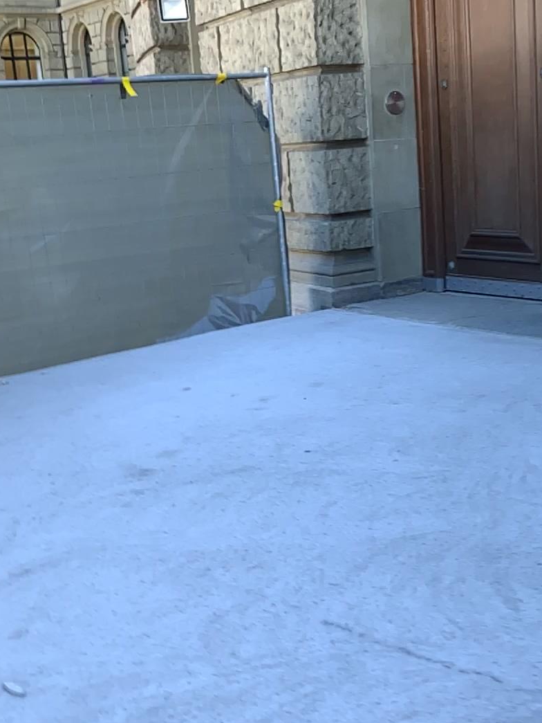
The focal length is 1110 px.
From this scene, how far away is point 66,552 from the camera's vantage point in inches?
154

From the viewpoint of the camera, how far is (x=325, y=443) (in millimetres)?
4800

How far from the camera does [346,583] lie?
3438mm

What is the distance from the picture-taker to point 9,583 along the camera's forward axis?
3.70 m

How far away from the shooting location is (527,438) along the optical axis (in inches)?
179

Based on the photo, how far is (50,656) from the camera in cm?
318

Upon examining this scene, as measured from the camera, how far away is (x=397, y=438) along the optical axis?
4.76 metres

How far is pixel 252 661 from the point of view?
3.03 m
